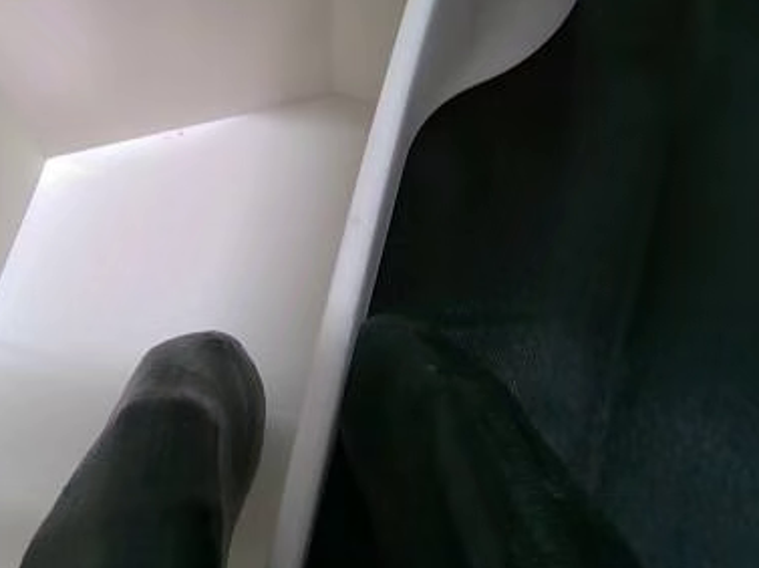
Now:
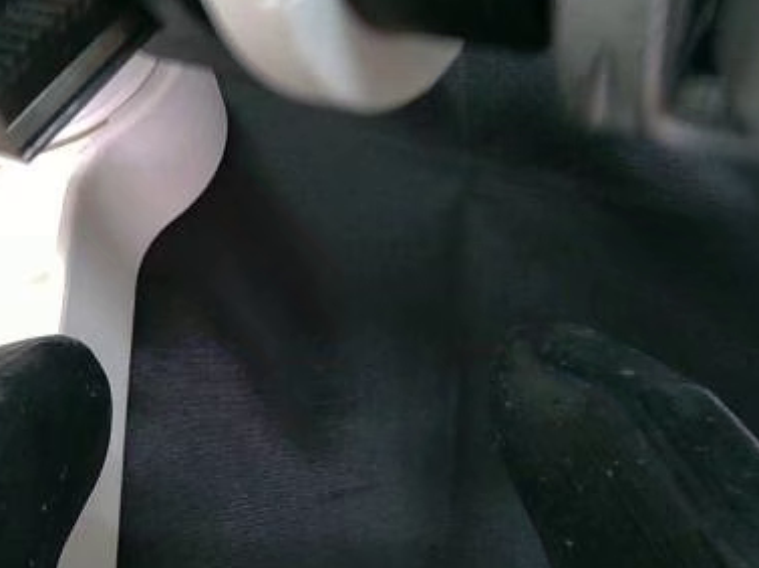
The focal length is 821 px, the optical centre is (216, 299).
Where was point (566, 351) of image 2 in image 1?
on the gripper
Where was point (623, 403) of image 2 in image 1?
on the gripper
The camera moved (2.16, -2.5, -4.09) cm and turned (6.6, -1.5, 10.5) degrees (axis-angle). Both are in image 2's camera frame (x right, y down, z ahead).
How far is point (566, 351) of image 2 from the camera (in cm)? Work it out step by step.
Same point in image 1: it moves with the camera, so can't triangulate
Depth ≈ 8.4 cm
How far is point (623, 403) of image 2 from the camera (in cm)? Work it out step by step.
Same point in image 1: it moves with the camera, so can't triangulate
Depth ≈ 7.2 cm
